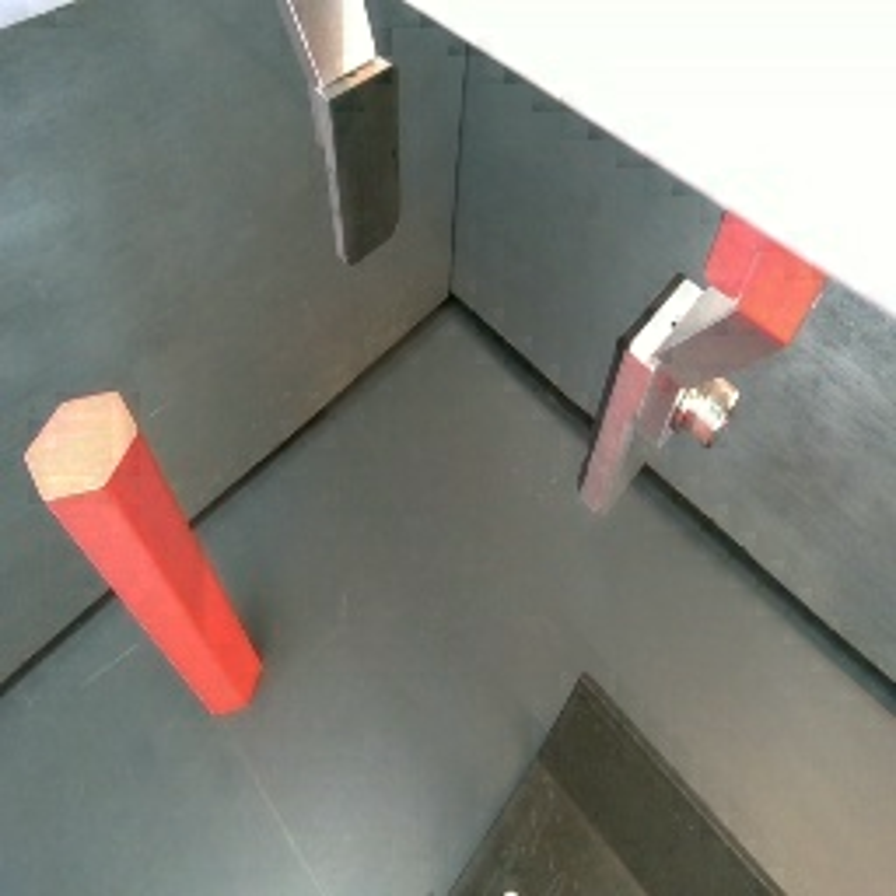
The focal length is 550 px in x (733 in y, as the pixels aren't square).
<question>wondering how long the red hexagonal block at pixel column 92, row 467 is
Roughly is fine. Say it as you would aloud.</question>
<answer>fifteen centimetres</answer>
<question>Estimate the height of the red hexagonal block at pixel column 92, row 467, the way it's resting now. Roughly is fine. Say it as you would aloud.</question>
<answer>fifteen centimetres</answer>
